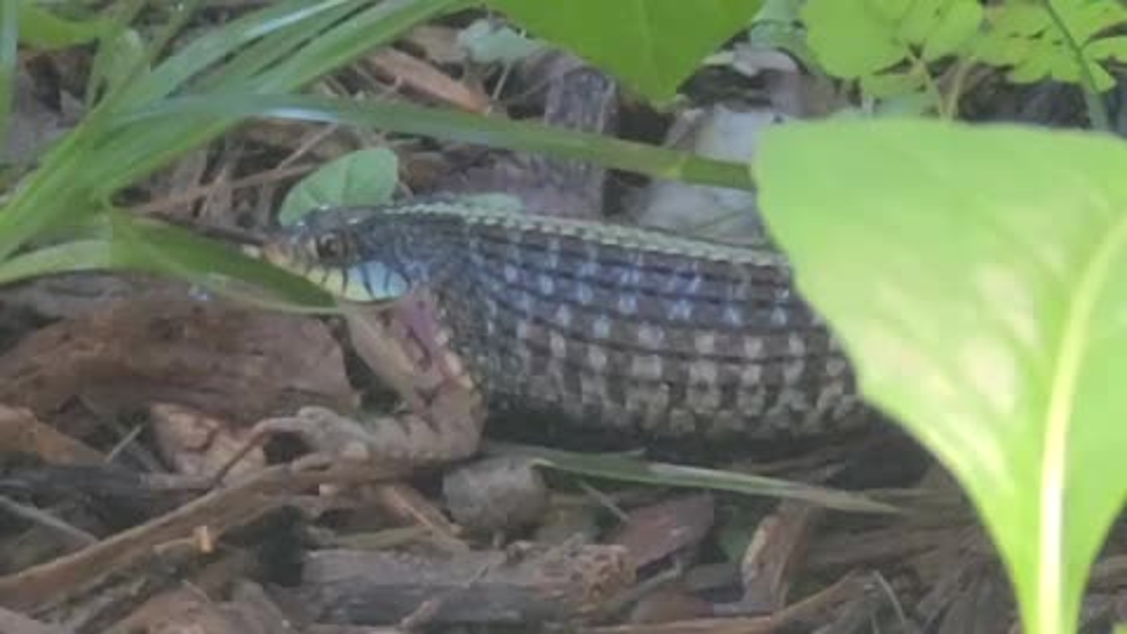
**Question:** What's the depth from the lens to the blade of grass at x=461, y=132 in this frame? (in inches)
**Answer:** The camera is 25.1 inches from the blade of grass at x=461, y=132.

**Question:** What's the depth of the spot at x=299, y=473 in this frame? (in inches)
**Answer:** The camera is 26.3 inches from the spot at x=299, y=473.

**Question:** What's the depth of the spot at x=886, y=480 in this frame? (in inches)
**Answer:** The camera is 27.5 inches from the spot at x=886, y=480.

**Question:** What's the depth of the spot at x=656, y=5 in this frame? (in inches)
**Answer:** The camera is 22.7 inches from the spot at x=656, y=5.

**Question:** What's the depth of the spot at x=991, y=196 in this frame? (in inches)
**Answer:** The camera is 16.0 inches from the spot at x=991, y=196.

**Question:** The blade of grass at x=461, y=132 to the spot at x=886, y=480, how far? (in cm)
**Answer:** Around 12.0 centimeters, point to point.

